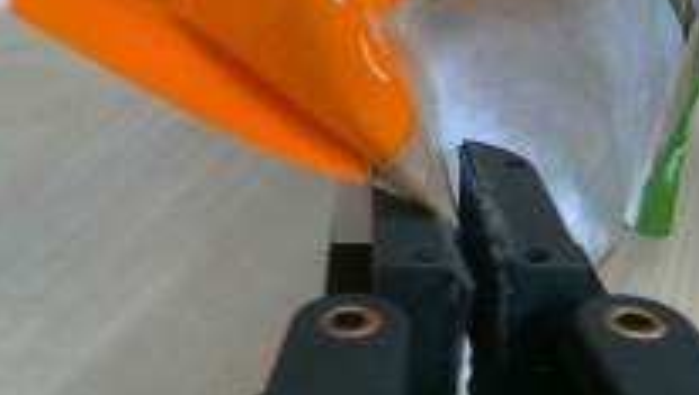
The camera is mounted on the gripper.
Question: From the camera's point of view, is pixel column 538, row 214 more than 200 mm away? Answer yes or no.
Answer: No

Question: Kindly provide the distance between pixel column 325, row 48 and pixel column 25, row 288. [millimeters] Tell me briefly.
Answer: About 106 mm.

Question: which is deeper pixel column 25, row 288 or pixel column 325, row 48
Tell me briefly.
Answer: I'd go with pixel column 25, row 288.

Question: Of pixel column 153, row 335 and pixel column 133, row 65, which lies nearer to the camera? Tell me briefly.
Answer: Should be pixel column 133, row 65.

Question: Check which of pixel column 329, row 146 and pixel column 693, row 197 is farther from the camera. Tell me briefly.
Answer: My answer is pixel column 693, row 197.

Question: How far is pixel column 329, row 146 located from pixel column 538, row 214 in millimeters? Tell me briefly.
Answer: ~27 mm

